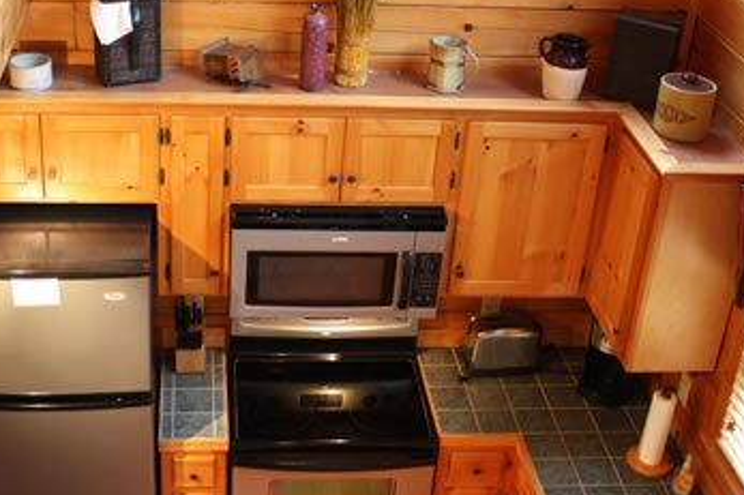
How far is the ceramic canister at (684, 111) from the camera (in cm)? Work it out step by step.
Edge pixels: (691, 71), (676, 142)
Real span ≈ 20.5 cm
Span in the image = sqrt((691 - 676)^2 + (142 - 71)^2) = 73 px
Focal length ≈ 1220 px
Depth = focal length * real span / span in the image = 1220 * 20.5 / 73 = 342.6 cm
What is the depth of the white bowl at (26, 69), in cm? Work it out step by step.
Edge pixels: (6, 71), (53, 71)
Real span ≈ 14.0 cm
Span in the image = 53 - 6 = 47 px
Depth = focal length * real span / span in the image = 1220 * 14.0 / 47 = 363.4 cm
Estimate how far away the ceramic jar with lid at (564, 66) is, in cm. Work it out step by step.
Edge pixels: (564, 31), (564, 100)
Real span ≈ 21.1 cm
Span in the image = 100 - 31 = 69 px
Depth = focal length * real span / span in the image = 1220 * 21.1 / 69 = 373.1 cm
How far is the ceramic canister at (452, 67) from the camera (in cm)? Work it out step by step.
Edge pixels: (450, 33), (450, 94)
Real span ≈ 18.5 cm
Span in the image = 94 - 33 = 61 px
Depth = focal length * real span / span in the image = 1220 * 18.5 / 61 = 370.0 cm
